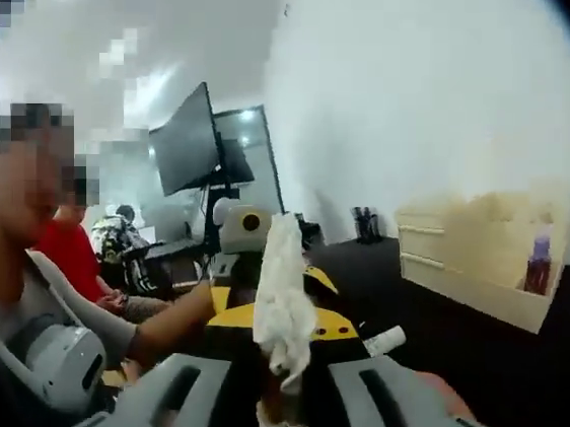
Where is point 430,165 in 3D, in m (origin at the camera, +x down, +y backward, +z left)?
(-0.131, -0.495, -0.411)

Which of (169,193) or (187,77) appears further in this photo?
(187,77)

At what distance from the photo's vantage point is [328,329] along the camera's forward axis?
0.274 ft

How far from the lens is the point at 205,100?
0.662 metres

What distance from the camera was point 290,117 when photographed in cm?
166.6

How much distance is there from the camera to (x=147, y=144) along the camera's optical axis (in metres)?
2.314

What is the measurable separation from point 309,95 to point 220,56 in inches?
47.53

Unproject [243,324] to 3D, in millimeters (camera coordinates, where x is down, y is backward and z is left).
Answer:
(48, -83, 18)

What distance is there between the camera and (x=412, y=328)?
0.781 ft

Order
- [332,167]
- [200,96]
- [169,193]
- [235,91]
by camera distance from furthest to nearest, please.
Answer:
[235,91]
[332,167]
[169,193]
[200,96]

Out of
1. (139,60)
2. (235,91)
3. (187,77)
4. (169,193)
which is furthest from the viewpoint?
(235,91)

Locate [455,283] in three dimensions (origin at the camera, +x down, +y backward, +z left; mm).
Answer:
(115, -249, -273)

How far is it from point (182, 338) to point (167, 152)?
93.8 centimetres

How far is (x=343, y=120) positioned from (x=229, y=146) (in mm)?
820

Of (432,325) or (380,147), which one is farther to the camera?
(380,147)

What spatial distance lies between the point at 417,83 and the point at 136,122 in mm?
3013

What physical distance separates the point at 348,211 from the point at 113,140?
317.3cm

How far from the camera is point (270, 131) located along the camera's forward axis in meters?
2.591

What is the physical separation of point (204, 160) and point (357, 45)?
29.64 inches

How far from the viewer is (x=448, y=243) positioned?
0.874ft

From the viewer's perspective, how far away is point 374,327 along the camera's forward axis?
0.274 meters

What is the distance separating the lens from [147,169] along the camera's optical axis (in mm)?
2341

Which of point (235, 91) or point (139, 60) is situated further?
point (235, 91)
